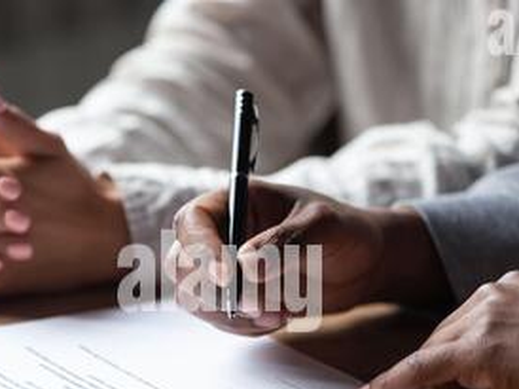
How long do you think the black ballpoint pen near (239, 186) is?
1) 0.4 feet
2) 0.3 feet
1
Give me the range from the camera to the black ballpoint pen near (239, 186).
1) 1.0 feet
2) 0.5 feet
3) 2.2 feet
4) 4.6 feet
4
